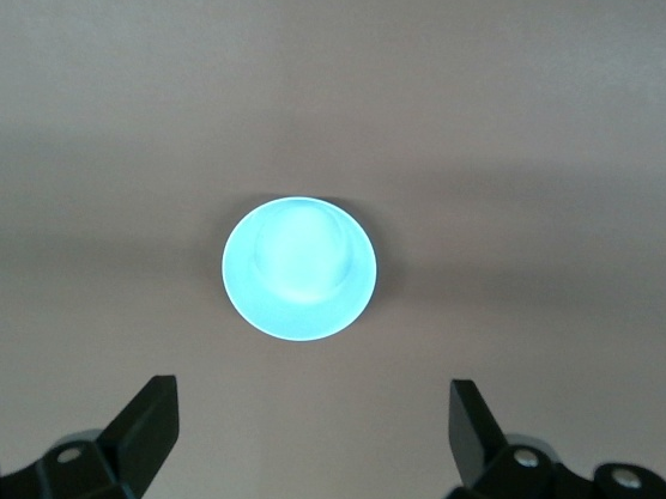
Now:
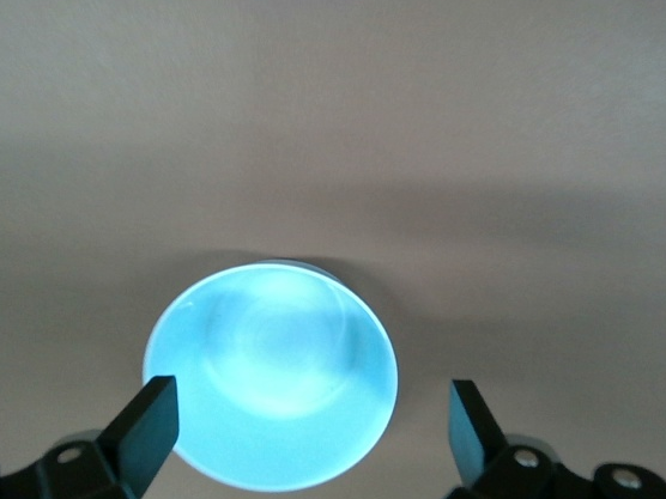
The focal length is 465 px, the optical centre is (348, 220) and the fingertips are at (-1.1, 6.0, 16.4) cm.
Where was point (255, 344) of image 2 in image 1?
[285, 254]
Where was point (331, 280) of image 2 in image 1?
[338, 211]
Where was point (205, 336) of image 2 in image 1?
[253, 250]
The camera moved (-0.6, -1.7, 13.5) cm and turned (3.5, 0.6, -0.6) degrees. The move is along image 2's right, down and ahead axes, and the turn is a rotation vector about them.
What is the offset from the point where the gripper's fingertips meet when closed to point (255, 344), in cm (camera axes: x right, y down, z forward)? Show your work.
Match in image 1: (285, 254)
Lens distortion: small
Without the rotation = (285, 254) rotated by (-3.5, -0.6, 0.6) degrees = (279, 282)
Shift in y = 282 - 344 = -62 px
Pixels from centre = 282 - 220 = 62 px
Depth = (focal length · move down - pixels from centre · move ahead) / shift = (465 · (-1.7) - 62 · 13.5) / (-62) = (-790.5 - 837) / (-62) = -1627.5 / (-62) = 26.2 cm
Right of the camera = (x - centre x) · depth / focal length = (255 - 348) · 26.2 / 465 = -5.2 cm
Down from the camera = (y - centre y) · depth / focal length = (344 - 220) · 26.2 / 465 = 7.0 cm
Offset = (right, down, depth) - fingertips = (-5.2, 7.0, 26.2) - (-1.1, 6.0, 16.4) = (-4.1, 1.0, 9.8) cm
Between the fingers? no
